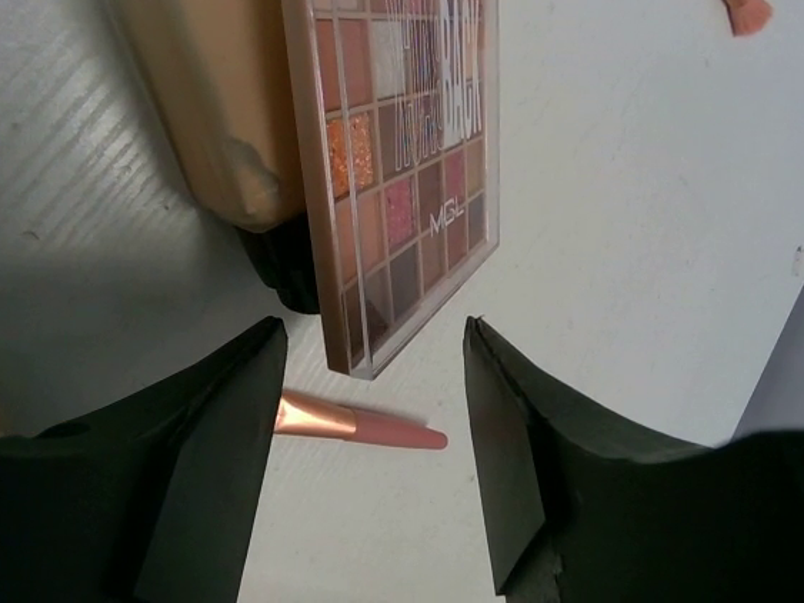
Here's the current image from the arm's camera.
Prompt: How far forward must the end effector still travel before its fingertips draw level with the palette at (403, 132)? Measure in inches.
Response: 1.4 in

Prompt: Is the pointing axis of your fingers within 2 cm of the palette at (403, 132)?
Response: No

